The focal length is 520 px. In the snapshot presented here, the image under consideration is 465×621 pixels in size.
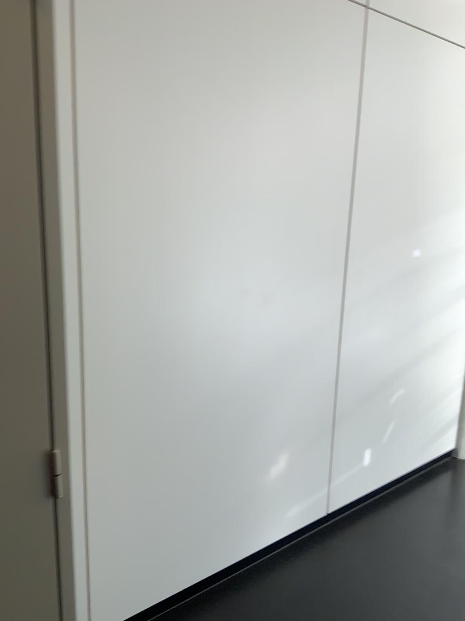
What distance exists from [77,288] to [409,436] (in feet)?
6.55

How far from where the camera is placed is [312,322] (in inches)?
80.6

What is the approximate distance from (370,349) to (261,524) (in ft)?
2.91

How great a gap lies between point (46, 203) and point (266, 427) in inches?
54.6

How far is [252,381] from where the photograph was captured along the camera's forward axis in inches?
74.2

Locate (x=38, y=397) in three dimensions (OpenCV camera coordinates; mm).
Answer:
(-324, 148, 859)

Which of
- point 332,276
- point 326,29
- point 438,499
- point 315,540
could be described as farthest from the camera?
point 438,499

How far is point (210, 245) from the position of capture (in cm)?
166

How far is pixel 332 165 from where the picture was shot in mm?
1950

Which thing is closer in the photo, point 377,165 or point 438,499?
point 377,165

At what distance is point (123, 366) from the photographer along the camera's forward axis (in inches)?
60.4

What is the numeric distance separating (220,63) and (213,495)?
1444 millimetres

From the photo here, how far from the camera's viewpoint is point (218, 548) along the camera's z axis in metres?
1.94

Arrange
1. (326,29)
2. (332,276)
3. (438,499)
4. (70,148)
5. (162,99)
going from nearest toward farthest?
(70,148) → (162,99) → (326,29) → (332,276) → (438,499)

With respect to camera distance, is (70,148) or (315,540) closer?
(70,148)

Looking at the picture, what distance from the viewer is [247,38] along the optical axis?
1.60m

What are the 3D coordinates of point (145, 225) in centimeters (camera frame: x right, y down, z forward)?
(-26, -24, 150)

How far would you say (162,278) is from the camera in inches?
61.7

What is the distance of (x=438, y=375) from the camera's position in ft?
8.99

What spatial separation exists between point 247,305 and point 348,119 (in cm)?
82

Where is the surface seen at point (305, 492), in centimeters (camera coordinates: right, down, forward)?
(31, 79, 222)

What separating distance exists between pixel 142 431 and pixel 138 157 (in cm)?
83

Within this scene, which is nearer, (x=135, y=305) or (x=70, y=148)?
(x=70, y=148)
